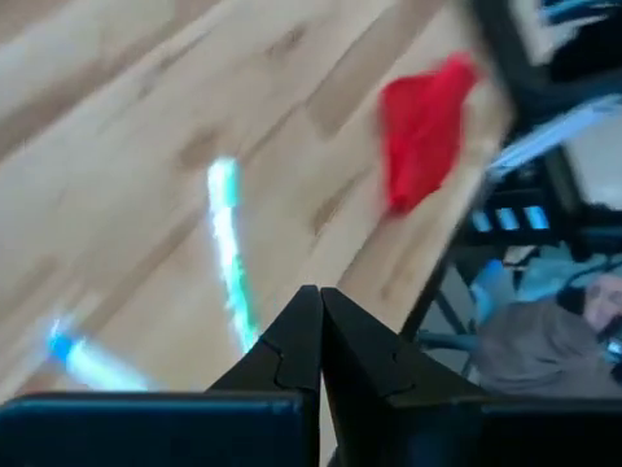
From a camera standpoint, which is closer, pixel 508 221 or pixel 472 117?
pixel 472 117

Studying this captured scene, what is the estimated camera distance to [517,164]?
0.537 metres

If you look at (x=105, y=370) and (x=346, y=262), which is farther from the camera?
(x=346, y=262)

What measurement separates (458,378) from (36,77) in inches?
9.70

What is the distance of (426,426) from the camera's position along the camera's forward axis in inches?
1.79

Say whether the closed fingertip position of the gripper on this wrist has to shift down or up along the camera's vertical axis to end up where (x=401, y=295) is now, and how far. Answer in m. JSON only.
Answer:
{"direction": "down", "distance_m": 0.039}

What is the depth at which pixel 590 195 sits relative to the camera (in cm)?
70.3

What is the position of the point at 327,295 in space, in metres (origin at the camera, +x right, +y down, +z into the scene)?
(0.004, 0.014, 0.099)

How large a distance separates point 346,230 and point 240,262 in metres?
0.110

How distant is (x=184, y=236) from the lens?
26.6 centimetres

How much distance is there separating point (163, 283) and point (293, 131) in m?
0.153

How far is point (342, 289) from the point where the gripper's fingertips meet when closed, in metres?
0.254

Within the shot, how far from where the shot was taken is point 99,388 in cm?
22.8

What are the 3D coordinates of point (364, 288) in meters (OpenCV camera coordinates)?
(0.047, 0.049, 0.378)

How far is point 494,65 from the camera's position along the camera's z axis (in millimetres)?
547

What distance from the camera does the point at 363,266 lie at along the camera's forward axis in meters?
0.378

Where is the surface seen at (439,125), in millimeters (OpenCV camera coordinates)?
(130, -110, 440)

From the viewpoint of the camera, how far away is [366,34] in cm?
38.8

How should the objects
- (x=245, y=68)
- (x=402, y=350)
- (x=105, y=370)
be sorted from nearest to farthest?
1. (x=402, y=350)
2. (x=105, y=370)
3. (x=245, y=68)

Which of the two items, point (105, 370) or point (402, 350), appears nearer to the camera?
point (402, 350)

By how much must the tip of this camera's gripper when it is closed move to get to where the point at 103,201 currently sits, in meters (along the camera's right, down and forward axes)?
(-0.121, -0.038, 0.122)

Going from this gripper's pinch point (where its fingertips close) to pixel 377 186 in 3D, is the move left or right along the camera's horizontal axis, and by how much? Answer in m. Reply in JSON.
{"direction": "right", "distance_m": 0.059}

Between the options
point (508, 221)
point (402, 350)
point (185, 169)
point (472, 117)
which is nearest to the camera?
point (402, 350)

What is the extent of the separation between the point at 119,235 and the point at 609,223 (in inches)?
27.17

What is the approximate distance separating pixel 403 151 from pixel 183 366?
270 millimetres

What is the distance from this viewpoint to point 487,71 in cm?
53.8

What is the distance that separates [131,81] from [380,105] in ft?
0.763
